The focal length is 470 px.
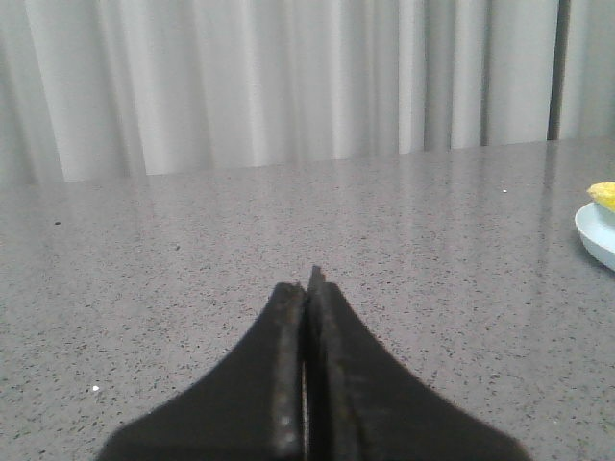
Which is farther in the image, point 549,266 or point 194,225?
point 194,225

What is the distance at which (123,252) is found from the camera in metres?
0.446

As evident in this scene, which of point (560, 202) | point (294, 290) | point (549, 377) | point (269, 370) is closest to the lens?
point (269, 370)

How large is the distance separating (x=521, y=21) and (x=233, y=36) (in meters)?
0.436

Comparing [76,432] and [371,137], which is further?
[371,137]

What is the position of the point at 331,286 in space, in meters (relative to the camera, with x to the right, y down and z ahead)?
(0.006, 0.020, 0.118)

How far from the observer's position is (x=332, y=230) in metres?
0.460

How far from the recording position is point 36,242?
490 millimetres

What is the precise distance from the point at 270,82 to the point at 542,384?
577 mm

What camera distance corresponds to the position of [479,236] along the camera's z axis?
0.420 meters

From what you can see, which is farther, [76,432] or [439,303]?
[439,303]

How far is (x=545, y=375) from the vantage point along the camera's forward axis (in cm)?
24.7

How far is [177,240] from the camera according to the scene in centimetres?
46.5

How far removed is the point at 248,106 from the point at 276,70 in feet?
0.222

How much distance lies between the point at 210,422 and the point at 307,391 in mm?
48

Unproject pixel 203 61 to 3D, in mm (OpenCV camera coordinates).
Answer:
(-156, -218, 702)

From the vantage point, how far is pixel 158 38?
67.6cm

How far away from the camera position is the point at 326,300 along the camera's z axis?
0.355 feet

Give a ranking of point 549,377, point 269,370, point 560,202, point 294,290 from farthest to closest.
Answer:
point 560,202 > point 549,377 > point 294,290 > point 269,370

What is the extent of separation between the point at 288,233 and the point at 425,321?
7.49 inches

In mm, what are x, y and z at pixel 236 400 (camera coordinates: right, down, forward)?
(-10, 27, 68)

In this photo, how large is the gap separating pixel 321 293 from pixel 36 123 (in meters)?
0.741

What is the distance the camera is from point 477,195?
0.530 metres
